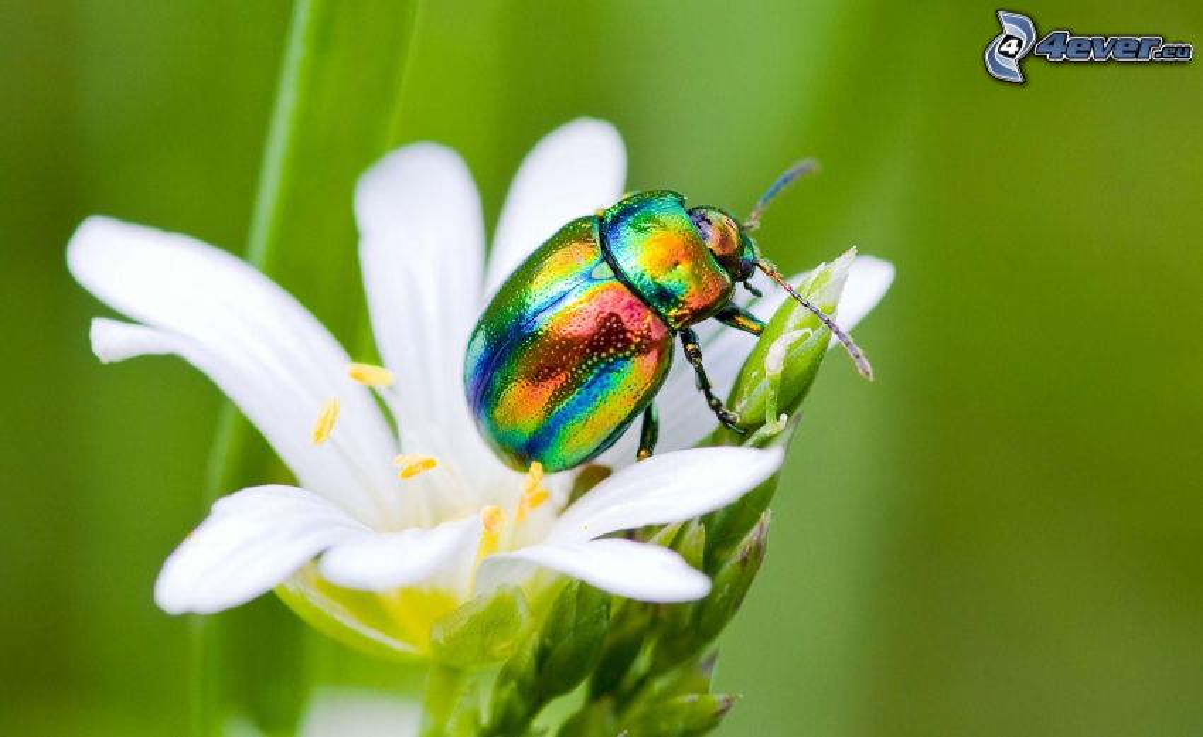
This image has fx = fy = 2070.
- Find the distance between the white flower located at 447,471 and the camera.
- 4.8 cm
- Which lies at a shorter distance from the camera: the surface at 1081,484 or the green flower bud located at 787,357?
- The green flower bud located at 787,357
- So how far away from us is the white petal located at 426,293 in this picture?
- 4.9 cm
- distance camera the surface at 334,113
- 4.7 cm
- What is the distance between the camera and the surface at 946,137?
- 6.3 cm
- I need to know if the surface at 1128,167 is closer than 3.6 cm to the camera.
- No
